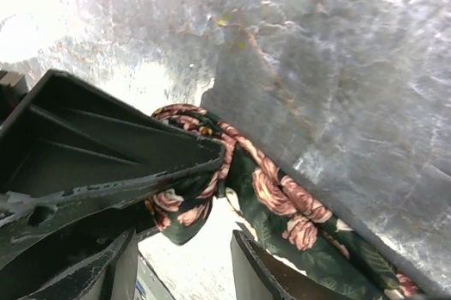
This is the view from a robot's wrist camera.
(1) Q: how far are the fingertips from the fabric at [291, 223] in metres?
Solution: The fabric at [291, 223] is 0.046 m away.
